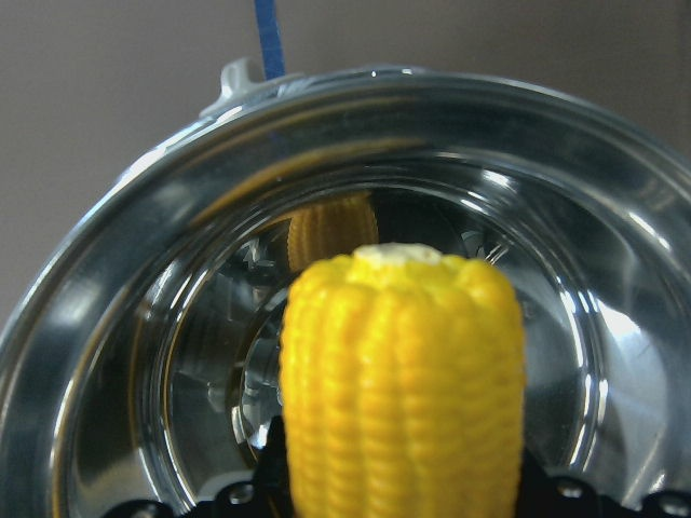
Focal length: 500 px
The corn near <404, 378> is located 7 centimeters from the end effector's fingertips.
